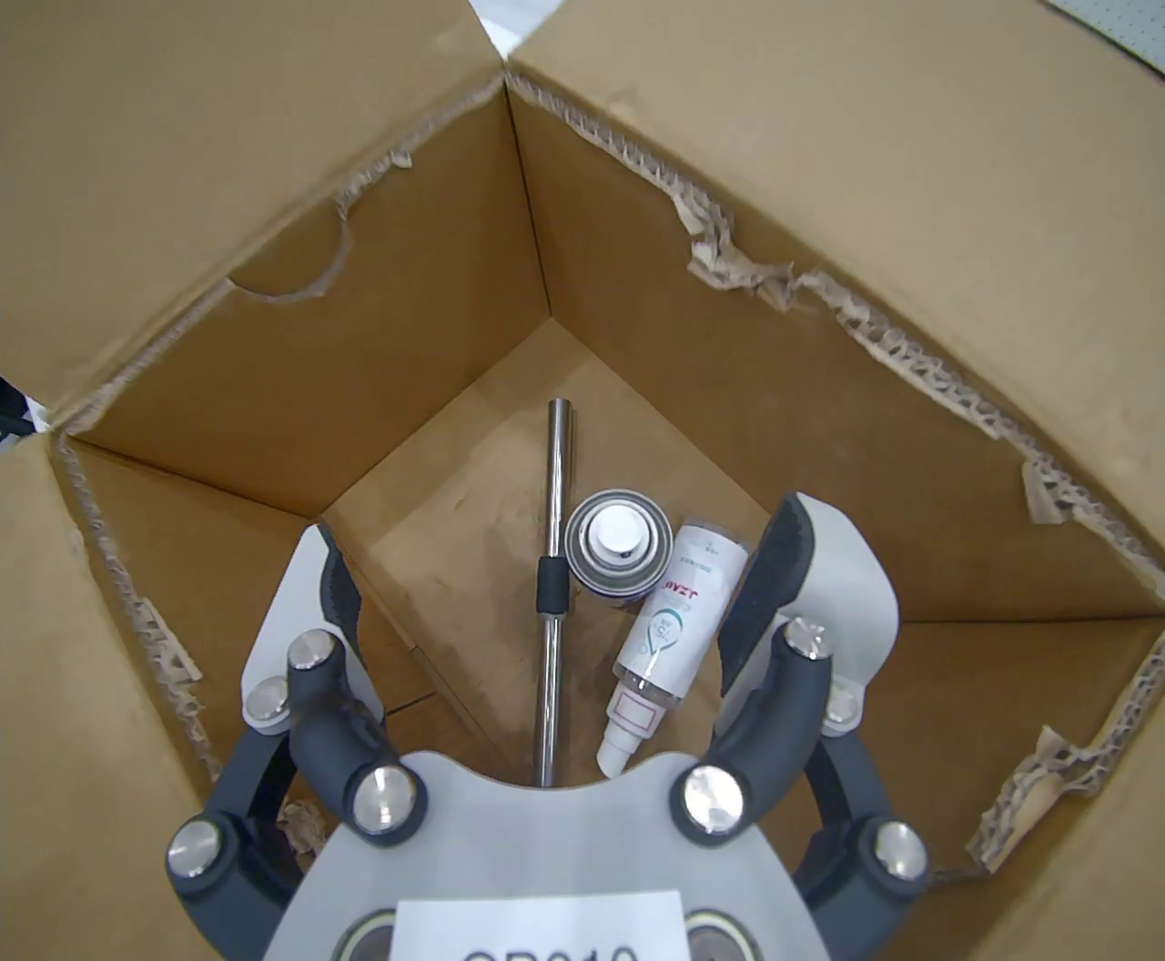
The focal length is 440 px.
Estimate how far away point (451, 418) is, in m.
0.307
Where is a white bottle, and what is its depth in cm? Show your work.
Position in the image: (671, 612)
Endpoints: (627, 636), (697, 669)
Span in the image = √((697 - 627)² + (669 - 636)²) = 77 px
True span ≈ 3.8 cm
Distance from the camera = focal length · true span / span in the image = 440 · 3.8 / 77 = 21.7 cm
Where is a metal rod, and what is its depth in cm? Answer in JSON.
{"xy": [555, 511], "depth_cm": 27.2}
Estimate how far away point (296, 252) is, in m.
0.180
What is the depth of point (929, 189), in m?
0.125
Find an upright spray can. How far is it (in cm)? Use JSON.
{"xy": [618, 545], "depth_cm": 17.0}
